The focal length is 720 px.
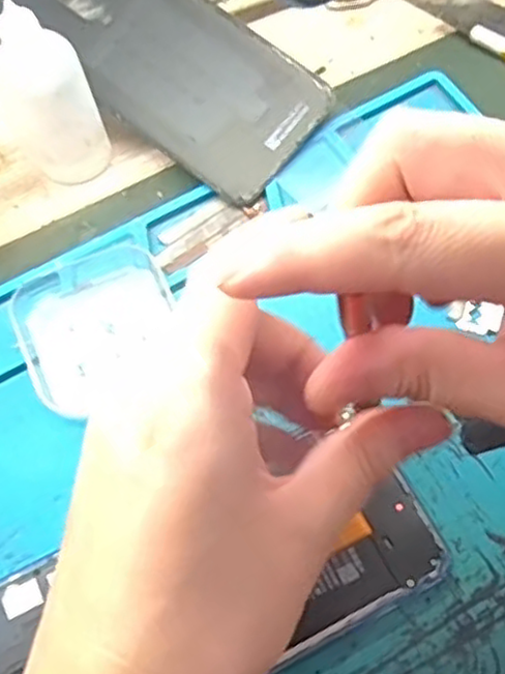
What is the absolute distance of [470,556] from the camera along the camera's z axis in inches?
10.09

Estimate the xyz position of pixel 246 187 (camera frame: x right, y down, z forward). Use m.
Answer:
(-0.002, -0.068, 0.335)

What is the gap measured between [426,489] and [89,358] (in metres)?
0.147

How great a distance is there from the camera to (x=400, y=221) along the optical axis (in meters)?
0.156

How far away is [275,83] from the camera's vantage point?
0.347 meters

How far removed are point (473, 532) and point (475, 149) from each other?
0.495ft

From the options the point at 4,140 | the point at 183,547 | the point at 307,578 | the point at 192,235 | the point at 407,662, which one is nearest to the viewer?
the point at 183,547

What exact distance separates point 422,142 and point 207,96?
7.70 inches

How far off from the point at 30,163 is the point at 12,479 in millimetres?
160

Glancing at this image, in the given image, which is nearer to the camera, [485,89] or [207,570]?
[207,570]

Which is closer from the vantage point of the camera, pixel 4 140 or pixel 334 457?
pixel 334 457

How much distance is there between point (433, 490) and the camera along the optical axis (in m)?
0.268

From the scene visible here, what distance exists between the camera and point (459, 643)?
24.3 cm

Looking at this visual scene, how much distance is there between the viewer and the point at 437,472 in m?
0.271

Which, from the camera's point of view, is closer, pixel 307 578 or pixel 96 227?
pixel 307 578

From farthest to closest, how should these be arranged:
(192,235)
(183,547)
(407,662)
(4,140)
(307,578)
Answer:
(4,140) > (192,235) > (407,662) > (307,578) > (183,547)

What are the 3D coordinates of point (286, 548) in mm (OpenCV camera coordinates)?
(9, 54, 184)

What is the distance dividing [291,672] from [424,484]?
0.084 metres

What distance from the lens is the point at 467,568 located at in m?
0.254

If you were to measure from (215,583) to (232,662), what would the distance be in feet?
0.062

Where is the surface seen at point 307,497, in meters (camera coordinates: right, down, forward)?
(0.015, 0.043, 0.190)

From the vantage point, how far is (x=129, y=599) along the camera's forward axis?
165 millimetres

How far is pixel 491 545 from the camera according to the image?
0.257m
